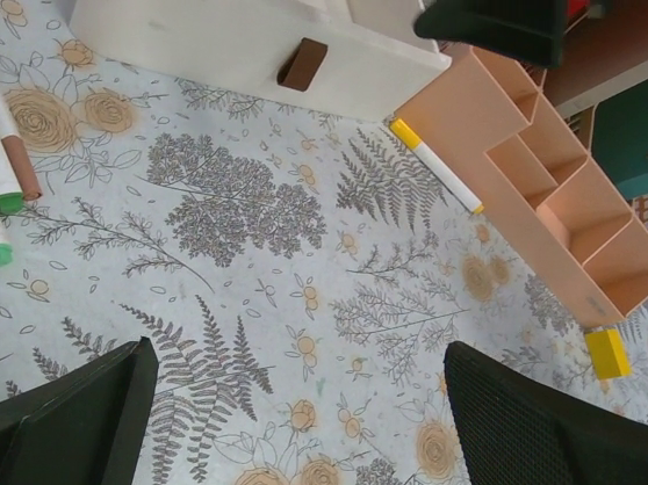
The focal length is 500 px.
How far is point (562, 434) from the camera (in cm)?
8.0
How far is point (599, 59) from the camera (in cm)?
45.7
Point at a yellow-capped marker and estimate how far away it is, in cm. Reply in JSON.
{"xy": [405, 134], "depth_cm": 44.9}
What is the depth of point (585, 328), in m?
0.540
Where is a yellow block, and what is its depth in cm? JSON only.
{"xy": [604, 342], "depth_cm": 52.5}
